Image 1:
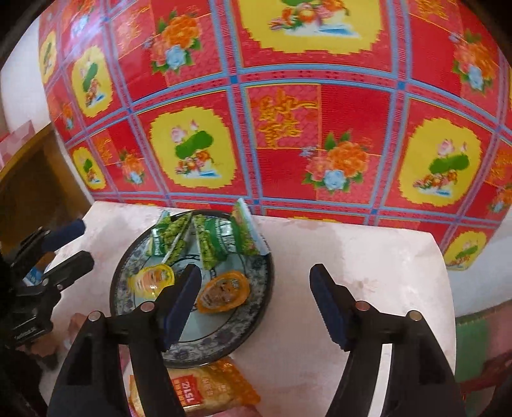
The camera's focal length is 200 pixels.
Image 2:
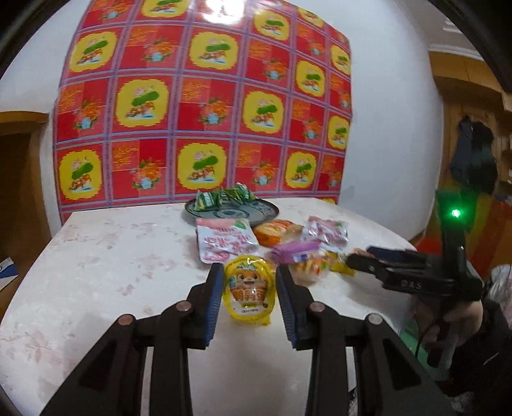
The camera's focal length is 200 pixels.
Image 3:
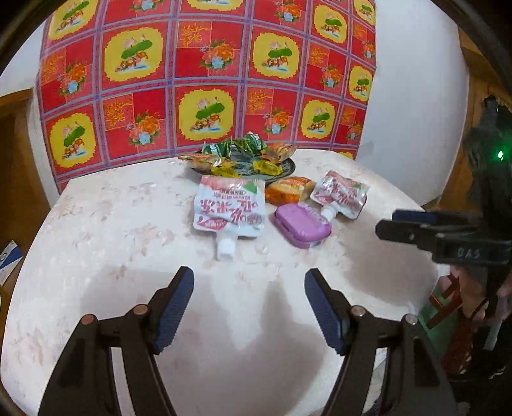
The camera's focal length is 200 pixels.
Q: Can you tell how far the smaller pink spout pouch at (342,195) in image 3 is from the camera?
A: 0.230 m.
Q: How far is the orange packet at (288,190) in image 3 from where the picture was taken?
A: 0.233 m.
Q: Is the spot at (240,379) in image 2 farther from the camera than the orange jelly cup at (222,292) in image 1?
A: No.
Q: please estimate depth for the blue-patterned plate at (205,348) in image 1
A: 0.122 m.
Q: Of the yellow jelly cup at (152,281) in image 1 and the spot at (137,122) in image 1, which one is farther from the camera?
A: The spot at (137,122) in image 1.
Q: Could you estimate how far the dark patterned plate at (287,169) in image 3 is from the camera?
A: 0.318 m.
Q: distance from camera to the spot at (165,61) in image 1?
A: 0.137 m.
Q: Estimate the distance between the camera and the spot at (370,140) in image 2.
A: 0.662 m.
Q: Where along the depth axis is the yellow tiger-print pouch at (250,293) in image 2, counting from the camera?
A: 0.115 m.
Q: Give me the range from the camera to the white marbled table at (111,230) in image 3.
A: 0.176 m.
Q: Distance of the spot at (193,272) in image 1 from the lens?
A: 0.104 m.
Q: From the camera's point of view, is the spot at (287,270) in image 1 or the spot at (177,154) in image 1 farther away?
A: The spot at (177,154) in image 1.
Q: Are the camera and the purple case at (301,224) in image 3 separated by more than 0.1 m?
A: Yes.
